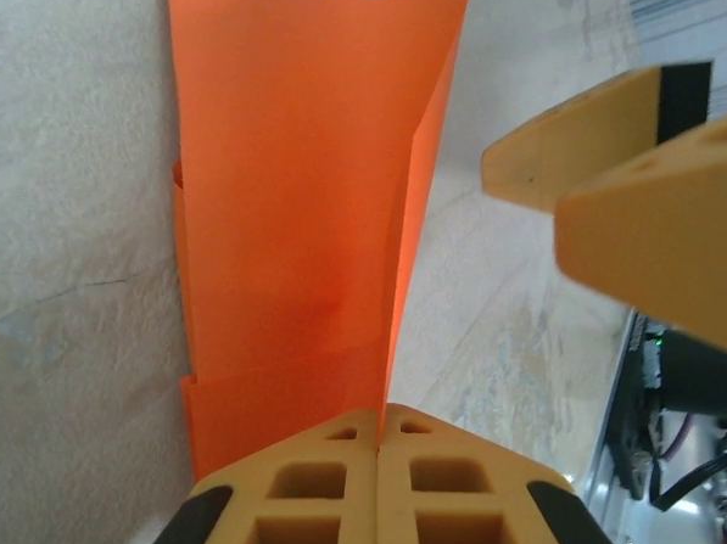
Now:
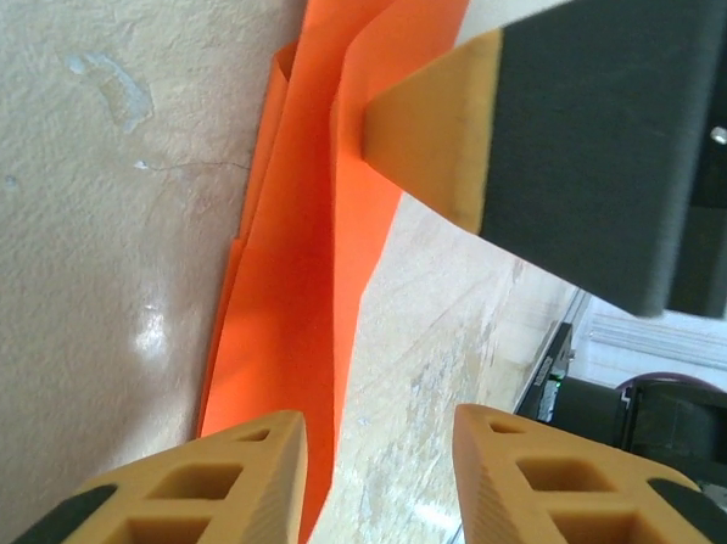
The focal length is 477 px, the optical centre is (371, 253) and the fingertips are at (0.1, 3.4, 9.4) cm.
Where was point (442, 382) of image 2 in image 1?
[496, 399]
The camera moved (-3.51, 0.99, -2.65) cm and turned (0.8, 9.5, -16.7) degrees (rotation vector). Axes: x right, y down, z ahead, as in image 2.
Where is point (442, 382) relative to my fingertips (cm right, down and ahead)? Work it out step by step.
In image 1: (496, 399)
Lens distortion: small
Without the rotation = (496, 399) rotated by (-0.8, -9.5, 16.7) degrees = (369, 421)
Disparity in x = 369 - 442 = -73 px
Pixels from centre = 369 - 371 = -2 px
Depth = (focal length * move right - pixels from centre * move ahead) / disparity = (477 * (-3.51) - (-2) * (-2.65)) / (-73) = (-1674.27 - 5.3) / (-73) = -1679.57 / (-73) = 23.0 cm
Right of the camera = (x - centre x) * depth / focal length = (442 - 371) * 23.0 / 477 = 3.4 cm
Down from the camera = (y - centre y) * depth / focal length = (382 - 253) * 23.0 / 477 = 6.2 cm
From the fingertips = (right, down, depth) - fingertips = (3.4, 6.2, 23.0) - (0.1, 3.4, 9.4) = (3.3, 2.8, 13.6) cm
Would closing now pinch that exact spot? no
